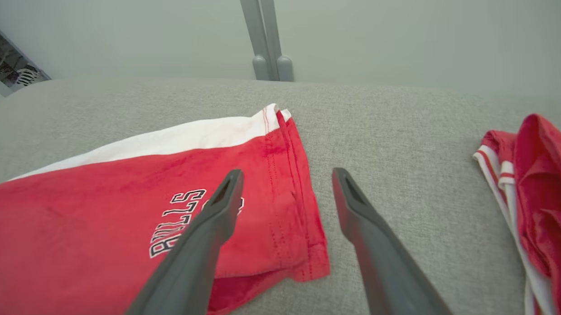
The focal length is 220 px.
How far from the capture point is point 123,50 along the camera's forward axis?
0.693 meters

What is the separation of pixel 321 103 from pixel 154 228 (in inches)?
8.04

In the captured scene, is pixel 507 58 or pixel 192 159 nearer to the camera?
pixel 192 159

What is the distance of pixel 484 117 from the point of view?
21.4 cm

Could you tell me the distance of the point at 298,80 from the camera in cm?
62.7

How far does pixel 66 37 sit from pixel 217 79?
782 millimetres

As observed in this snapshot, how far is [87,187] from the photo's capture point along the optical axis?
0.180 m

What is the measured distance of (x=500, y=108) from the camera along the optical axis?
22.1 centimetres

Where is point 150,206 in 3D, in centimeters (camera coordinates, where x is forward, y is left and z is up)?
(17.5, 10.3, -3.9)

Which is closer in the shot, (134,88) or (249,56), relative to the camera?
(134,88)

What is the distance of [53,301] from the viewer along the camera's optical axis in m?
0.114

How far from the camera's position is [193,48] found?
62.7 cm

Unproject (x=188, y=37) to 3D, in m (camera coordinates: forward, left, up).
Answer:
(0.603, 0.252, 0.330)

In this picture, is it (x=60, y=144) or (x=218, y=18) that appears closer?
(x=60, y=144)

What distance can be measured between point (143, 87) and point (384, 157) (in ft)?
1.144

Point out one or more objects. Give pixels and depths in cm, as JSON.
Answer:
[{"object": "hem", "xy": [299, 199], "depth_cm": 16.8}]

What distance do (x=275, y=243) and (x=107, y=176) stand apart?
0.501ft

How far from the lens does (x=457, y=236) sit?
5.87 inches
